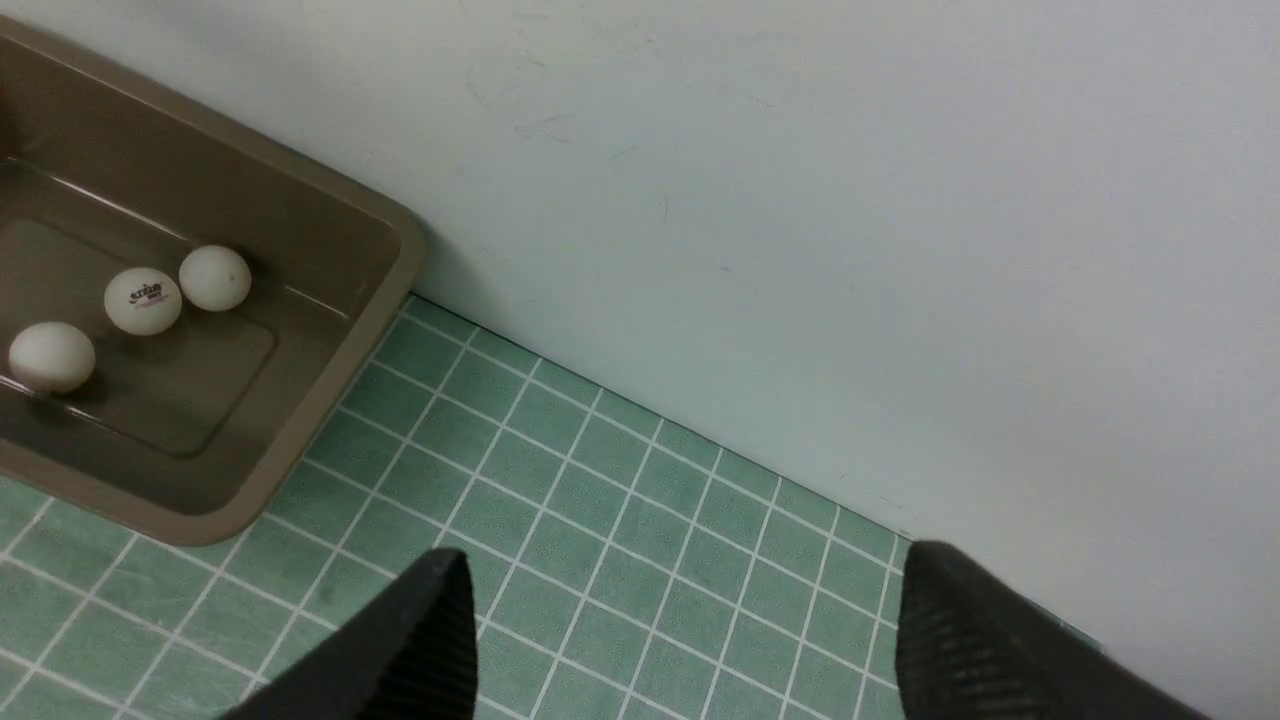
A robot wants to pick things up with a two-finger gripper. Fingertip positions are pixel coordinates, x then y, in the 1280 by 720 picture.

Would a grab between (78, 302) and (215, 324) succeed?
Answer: Yes

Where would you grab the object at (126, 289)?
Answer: [[89, 326], [201, 307]]

